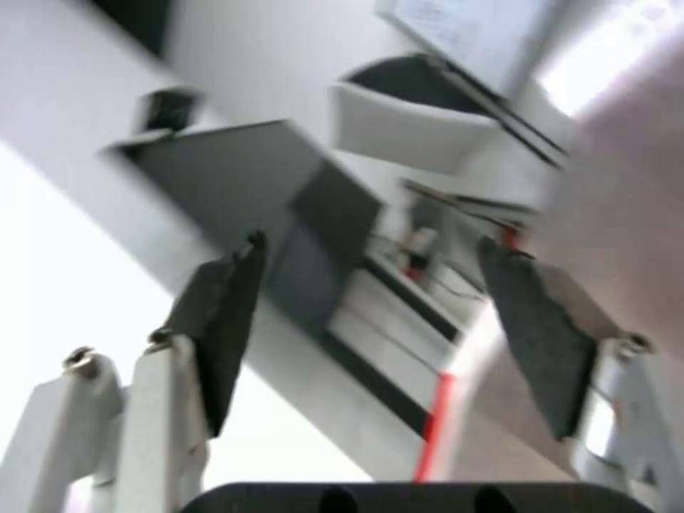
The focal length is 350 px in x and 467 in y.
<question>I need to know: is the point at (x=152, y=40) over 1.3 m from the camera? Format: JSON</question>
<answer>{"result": true}</answer>
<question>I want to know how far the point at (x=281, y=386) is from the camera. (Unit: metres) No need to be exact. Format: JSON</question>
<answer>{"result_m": 0.9}</answer>
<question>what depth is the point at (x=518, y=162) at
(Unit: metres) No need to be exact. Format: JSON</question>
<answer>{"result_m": 2.6}</answer>
